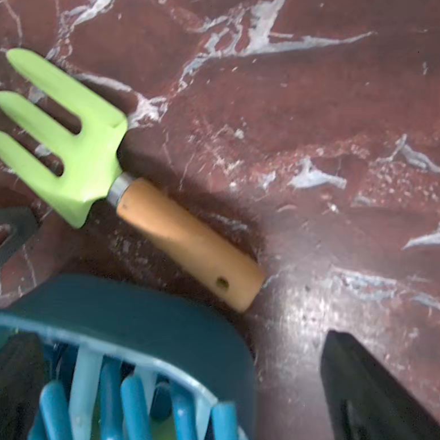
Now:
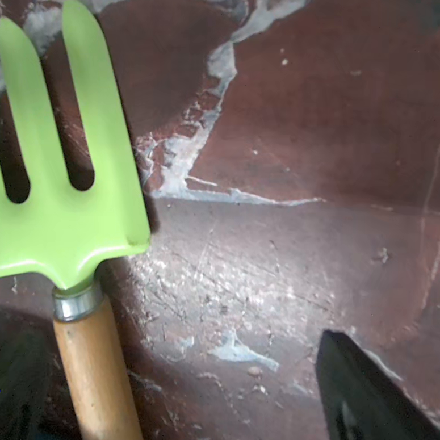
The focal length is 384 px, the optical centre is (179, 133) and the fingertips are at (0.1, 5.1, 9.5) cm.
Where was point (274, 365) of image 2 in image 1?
[343, 182]
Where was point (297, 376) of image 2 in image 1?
[362, 188]
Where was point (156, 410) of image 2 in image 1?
[245, 247]
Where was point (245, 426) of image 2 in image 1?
[319, 249]
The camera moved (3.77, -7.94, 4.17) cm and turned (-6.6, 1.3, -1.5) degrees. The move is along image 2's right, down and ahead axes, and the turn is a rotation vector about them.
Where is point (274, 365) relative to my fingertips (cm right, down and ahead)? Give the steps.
Match in image 1: (343, 182)
Lens distortion: small
Corrected for the turn = (343, 182) rotated by (6.6, -1.3, 1.5) degrees = (331, 141)
Parallax in y = 141 − 365 = -224 px
Pixels from centre = 141 − 133 = 8 px
Depth = (focal length × move down − pixels from centre × move ahead) / parallax = (384 × (-7.94) − 8 × 4.17) / (-224) = (-3048.96 − 33.36) / (-224) = -3082.32 / (-224) = 13.8 cm
Right of the camera ≈ 3.5 cm
Down from the camera ≈ 7.8 cm
Offset = (right, down, depth) − fingertips = (3.5, 7.8, 13.8) − (0.1, 5.1, 9.5) = (3.4, 2.7, 4.3) cm
Between the fingers? no
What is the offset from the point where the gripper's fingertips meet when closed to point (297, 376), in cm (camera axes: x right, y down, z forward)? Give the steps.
Match in image 1: (362, 188)
Lens distortion: small
Corrected for the turn = (362, 188) rotated by (6.6, -1.3, 1.5) degrees = (349, 148)
Parallax in y = 148 − 376 = -228 px
Pixels from centre = 148 − 133 = 15 px
Depth = (focal length × move down − pixels from centre × move ahead) / parallax = (384 × (-7.94) − 15 × 4.17) / (-228) = (-3048.96 − 62.55) / (-228) = -3111.51 / (-228) = 13.6 cm
Right of the camera ≈ 4.2 cm
Down from the camera ≈ 8.0 cm
Offset = (right, down, depth) − fingertips = (4.2, 8.0, 13.6) − (0.1, 5.1, 9.5) = (4.1, 2.9, 4.1) cm
Between the fingers? no
